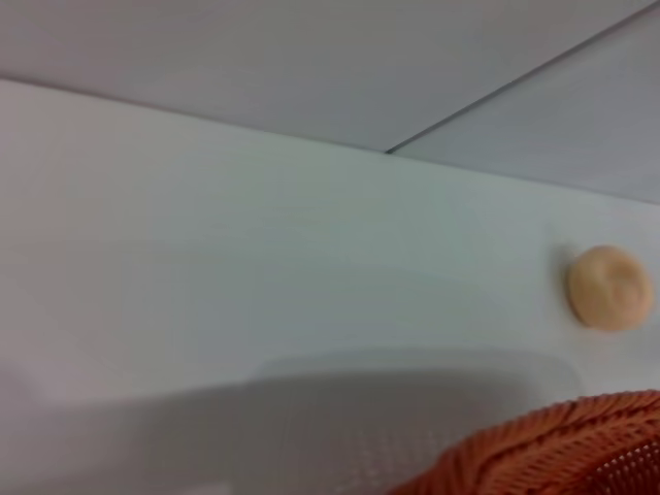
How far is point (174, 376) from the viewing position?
238 mm

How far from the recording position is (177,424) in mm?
234

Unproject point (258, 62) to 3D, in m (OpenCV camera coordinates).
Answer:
(-0.026, -0.075, 0.250)

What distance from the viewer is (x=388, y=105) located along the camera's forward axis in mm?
309

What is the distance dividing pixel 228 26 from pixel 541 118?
0.209 meters

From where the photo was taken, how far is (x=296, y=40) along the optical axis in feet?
0.788

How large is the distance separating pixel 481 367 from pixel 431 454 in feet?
0.235

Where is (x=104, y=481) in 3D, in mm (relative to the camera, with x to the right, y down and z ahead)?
(-73, 77, 211)

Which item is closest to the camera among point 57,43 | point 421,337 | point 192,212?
point 57,43

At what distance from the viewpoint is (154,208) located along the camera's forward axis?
0.255 m

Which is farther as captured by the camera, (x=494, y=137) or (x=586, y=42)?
(x=494, y=137)

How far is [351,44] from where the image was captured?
250 millimetres

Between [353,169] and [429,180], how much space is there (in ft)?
0.223

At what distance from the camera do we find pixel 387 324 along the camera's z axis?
0.326 metres

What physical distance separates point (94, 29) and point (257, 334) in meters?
0.133

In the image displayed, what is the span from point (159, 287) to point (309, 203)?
98 mm

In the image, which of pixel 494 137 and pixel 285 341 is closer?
pixel 285 341

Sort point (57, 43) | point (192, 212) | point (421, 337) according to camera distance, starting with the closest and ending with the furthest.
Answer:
point (57, 43) < point (192, 212) < point (421, 337)

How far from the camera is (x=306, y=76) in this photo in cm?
26.8

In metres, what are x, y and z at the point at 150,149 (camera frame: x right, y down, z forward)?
(-0.072, -0.042, 0.263)

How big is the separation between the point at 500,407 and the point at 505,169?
0.554 ft

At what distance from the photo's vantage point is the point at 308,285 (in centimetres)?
29.8

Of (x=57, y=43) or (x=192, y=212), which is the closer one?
(x=57, y=43)
